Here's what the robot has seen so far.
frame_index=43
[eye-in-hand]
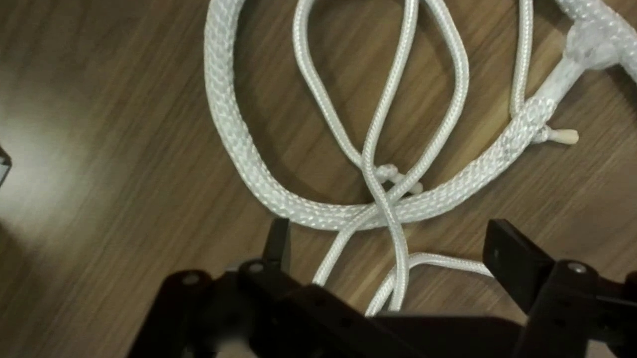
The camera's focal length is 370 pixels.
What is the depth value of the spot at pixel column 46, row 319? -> 20.5 centimetres
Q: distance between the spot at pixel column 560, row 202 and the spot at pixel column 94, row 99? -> 26.2 centimetres
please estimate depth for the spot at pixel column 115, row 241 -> 19.7 centimetres
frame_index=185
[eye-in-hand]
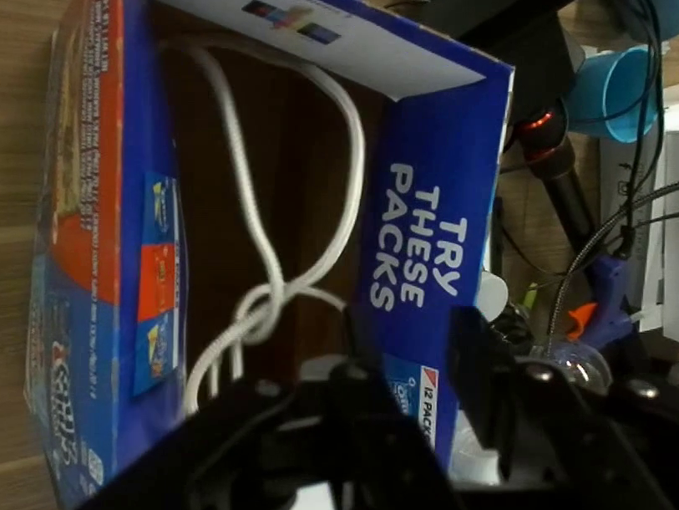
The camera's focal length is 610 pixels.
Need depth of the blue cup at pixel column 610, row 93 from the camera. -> 52.2 centimetres
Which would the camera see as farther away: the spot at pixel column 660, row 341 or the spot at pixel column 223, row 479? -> the spot at pixel column 660, row 341
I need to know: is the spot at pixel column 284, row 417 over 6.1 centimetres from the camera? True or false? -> true
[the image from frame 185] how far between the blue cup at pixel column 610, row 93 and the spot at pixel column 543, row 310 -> 22.2 centimetres
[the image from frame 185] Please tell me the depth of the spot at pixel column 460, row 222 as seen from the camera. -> 28.4 centimetres
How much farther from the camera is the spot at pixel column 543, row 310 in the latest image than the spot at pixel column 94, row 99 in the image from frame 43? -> 45.6 centimetres
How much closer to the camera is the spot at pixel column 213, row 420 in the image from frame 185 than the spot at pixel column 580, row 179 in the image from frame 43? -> 10.7 centimetres
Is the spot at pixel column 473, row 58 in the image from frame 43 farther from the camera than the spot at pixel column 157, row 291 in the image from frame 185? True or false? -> false
